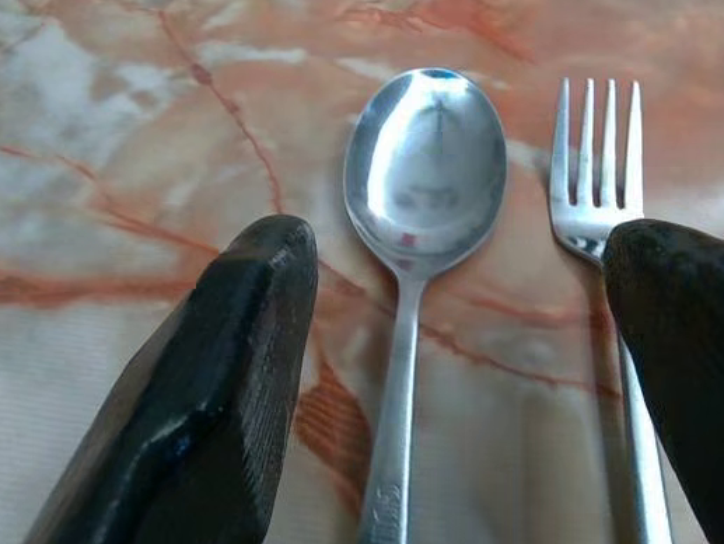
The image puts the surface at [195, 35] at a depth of nineteen centimetres.
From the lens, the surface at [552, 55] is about eighteen centimetres away.
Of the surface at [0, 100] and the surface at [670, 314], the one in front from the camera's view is the surface at [670, 314].
